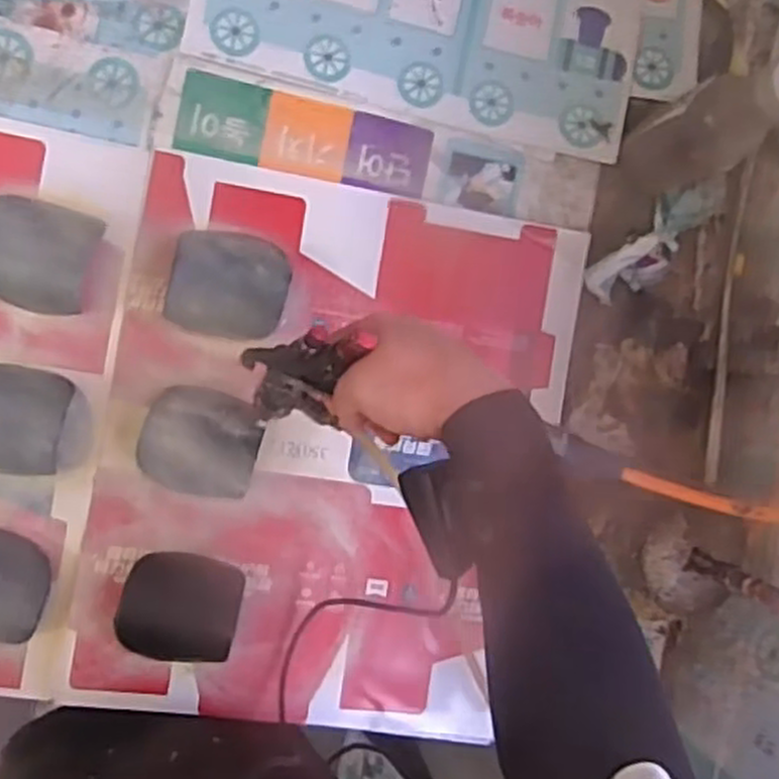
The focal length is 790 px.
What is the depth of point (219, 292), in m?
0.622
